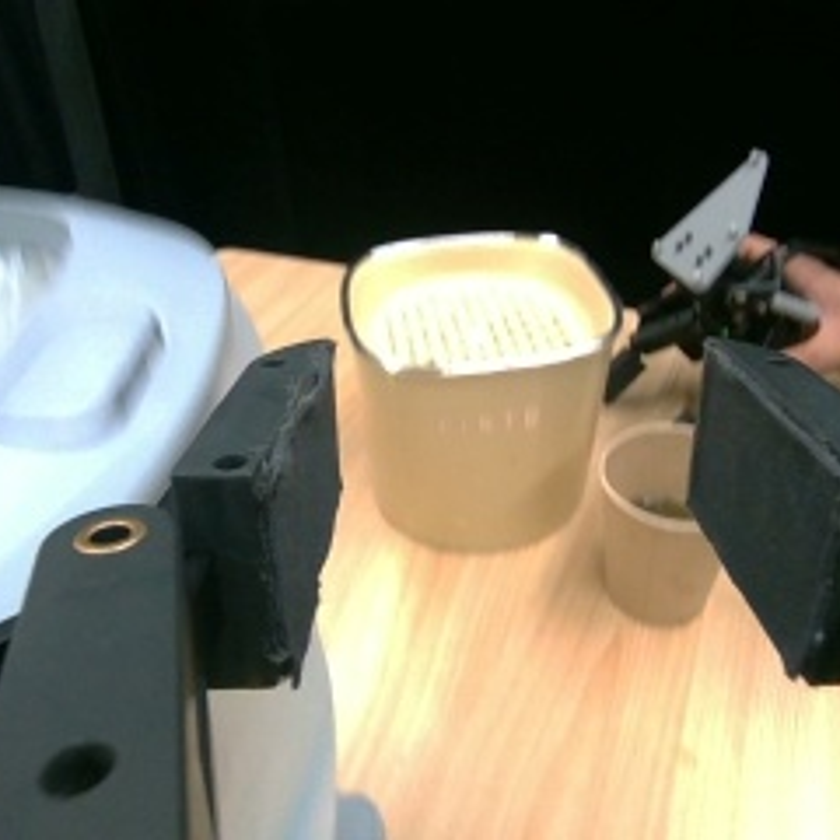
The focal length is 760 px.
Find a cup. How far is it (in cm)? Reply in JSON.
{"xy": [659, 558], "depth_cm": 35.2}
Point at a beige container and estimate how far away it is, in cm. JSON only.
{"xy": [477, 309], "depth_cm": 44.0}
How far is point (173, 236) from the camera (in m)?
0.18
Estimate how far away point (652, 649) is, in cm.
37.9
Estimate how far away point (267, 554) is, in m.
0.08
